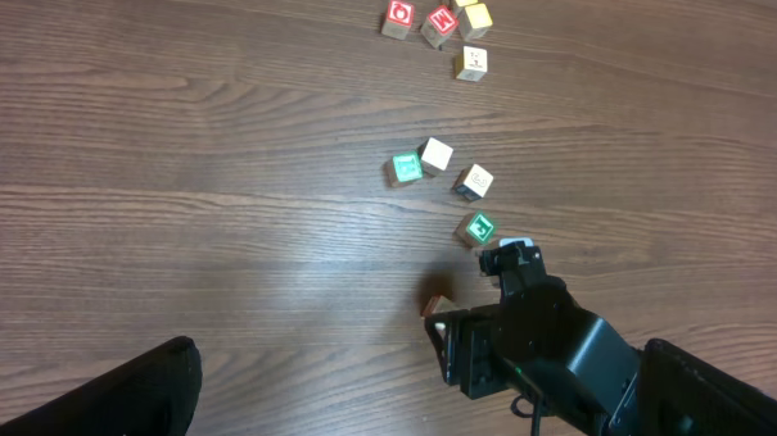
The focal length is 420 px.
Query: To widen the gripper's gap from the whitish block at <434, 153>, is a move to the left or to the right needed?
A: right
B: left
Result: B
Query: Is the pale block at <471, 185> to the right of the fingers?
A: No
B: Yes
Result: B
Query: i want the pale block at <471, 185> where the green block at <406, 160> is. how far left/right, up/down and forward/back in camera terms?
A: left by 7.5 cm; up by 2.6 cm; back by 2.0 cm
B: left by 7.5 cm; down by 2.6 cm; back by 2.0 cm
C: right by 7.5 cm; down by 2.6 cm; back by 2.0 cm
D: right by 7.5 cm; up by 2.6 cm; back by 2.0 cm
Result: A
